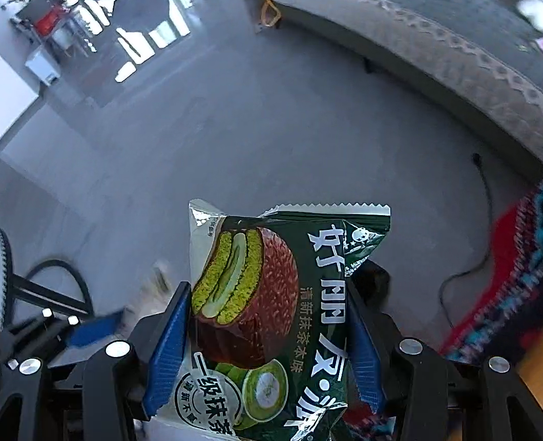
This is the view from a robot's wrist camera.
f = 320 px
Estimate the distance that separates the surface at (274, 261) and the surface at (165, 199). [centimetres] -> 117.9
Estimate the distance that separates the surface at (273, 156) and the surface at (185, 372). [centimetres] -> 107.7
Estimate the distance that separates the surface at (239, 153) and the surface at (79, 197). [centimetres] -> 90.5
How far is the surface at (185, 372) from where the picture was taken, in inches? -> 4.0
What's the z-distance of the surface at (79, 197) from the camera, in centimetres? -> 140.0
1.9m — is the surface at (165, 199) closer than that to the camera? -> yep
